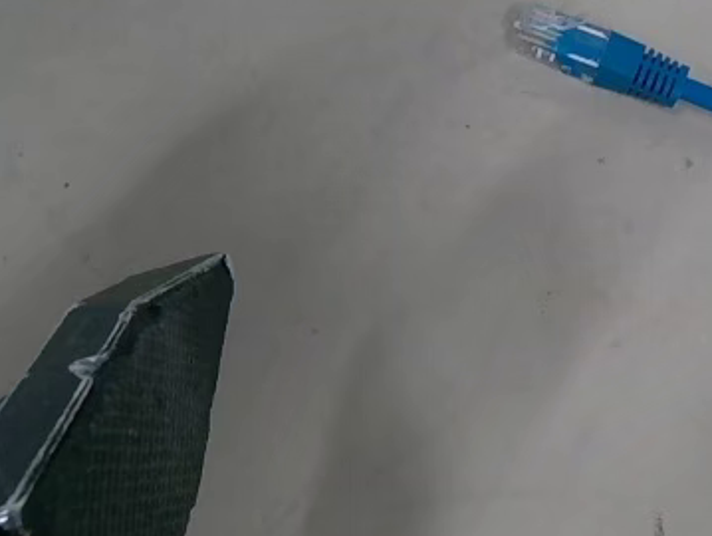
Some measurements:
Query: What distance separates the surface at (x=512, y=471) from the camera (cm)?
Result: about 14.1 centimeters
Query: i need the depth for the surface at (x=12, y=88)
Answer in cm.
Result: about 16.4 centimeters
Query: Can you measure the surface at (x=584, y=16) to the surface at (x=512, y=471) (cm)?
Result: about 10.8 centimeters
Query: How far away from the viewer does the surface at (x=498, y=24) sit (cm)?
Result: about 17.8 centimeters
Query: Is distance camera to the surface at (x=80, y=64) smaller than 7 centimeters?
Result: no
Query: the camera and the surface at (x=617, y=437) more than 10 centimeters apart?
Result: yes
